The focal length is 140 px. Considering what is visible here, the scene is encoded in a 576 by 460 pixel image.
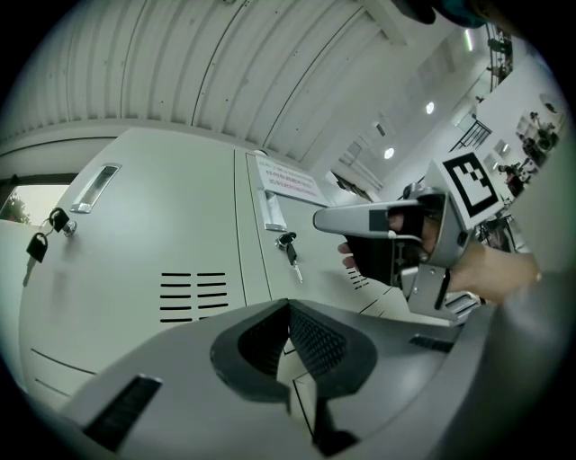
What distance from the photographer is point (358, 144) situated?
3.616 meters

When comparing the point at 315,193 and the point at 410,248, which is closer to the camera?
the point at 410,248

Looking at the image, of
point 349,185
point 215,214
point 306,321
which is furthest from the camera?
point 349,185

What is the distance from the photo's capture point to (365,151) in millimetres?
3828

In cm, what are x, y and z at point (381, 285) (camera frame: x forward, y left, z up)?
(30.1, -24.6, -14.2)

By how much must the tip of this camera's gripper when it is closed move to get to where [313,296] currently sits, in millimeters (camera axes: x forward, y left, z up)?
(74, -30, -41)

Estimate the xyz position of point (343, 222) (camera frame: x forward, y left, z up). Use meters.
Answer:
(0.126, -0.054, 0.009)

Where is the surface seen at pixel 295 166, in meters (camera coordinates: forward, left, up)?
(1.461, -0.095, 0.740)

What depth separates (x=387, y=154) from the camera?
3.960m

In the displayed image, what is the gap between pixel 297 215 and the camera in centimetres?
27.9

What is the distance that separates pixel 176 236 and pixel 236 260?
0.253 ft

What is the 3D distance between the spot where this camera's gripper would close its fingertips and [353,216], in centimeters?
8.6

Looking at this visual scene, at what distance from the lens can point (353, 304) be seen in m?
0.214

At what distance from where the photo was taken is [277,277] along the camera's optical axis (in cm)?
17.4

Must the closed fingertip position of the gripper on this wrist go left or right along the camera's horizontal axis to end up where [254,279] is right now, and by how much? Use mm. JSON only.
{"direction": "left", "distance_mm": 48}

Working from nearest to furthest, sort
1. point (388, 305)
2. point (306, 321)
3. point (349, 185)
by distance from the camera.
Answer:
1. point (306, 321)
2. point (388, 305)
3. point (349, 185)

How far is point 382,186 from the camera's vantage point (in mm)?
5196

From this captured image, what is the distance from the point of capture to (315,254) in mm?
237

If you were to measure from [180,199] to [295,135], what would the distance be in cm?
152.7

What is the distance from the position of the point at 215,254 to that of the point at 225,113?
1.452 m

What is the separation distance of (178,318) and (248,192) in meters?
0.216

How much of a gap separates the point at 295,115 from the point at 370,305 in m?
1.581

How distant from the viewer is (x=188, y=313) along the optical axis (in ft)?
0.331

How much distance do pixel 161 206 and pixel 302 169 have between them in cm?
158.7

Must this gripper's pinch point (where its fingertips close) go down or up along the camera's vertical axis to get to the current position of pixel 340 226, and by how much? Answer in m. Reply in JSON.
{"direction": "up", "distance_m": 0.058}

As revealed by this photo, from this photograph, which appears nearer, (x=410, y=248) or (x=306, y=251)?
(x=410, y=248)

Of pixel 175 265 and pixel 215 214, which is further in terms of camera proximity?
pixel 215 214
